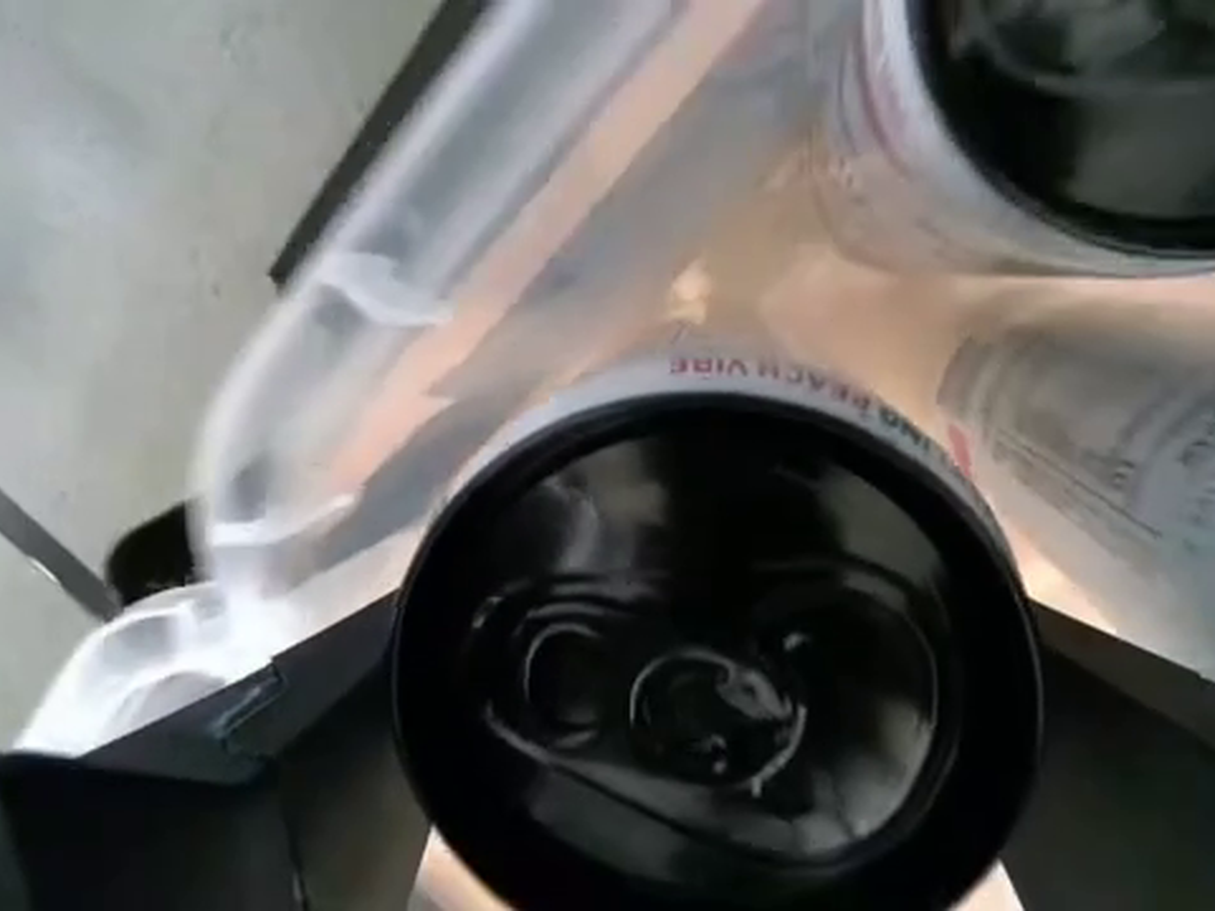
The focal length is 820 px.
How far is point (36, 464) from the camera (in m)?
1.21
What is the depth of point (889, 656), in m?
0.08
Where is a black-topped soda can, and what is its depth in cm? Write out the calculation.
Location: (717, 666)
Edges: (401, 625), (1031, 625)
Size in pixels = 1031 − 401 = 630 px
Physical size ≈ 5.9 cm
Depth = focal length × physical size ÷ size in pixels = 820 × 5.9 ÷ 630 = 7.7 cm
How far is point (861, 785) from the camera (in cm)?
7.8
